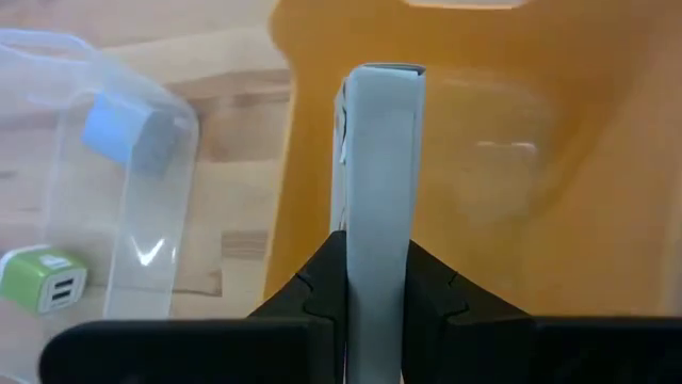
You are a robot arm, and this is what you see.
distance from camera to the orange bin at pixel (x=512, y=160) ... 18 cm
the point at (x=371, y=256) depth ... 7 cm
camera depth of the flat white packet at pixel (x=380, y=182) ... 7 cm
